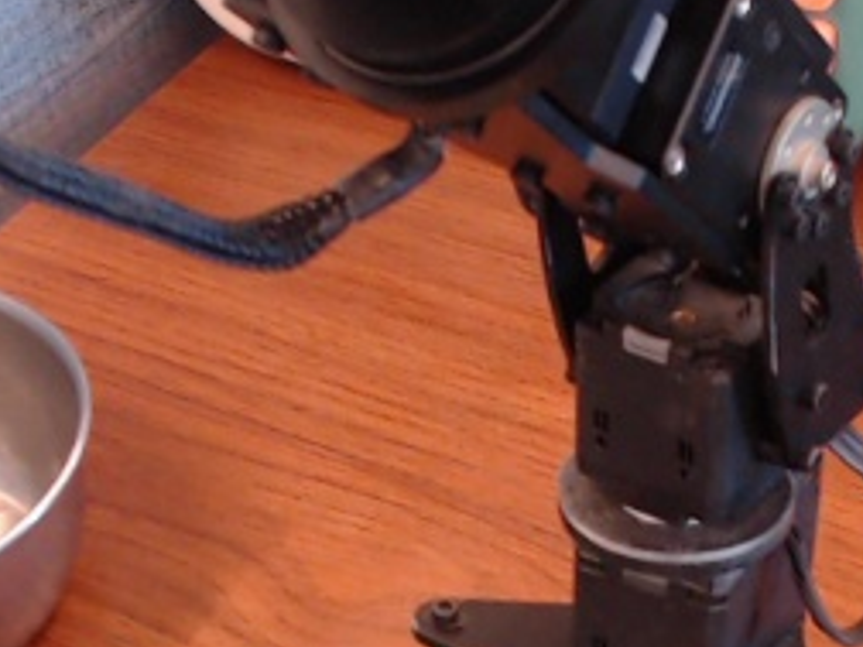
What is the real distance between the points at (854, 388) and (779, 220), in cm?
5.2
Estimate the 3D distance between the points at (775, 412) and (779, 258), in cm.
3.1
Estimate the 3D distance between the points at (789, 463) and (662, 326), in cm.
3.1
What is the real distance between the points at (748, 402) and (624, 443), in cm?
2.2
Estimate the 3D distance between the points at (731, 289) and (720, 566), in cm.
4.4
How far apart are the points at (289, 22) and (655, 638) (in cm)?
14.1
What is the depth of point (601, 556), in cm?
33.7
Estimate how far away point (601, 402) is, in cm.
33.1
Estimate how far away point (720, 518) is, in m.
0.33
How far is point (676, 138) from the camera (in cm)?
26.9
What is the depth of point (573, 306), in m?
0.33
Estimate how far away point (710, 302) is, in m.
0.33
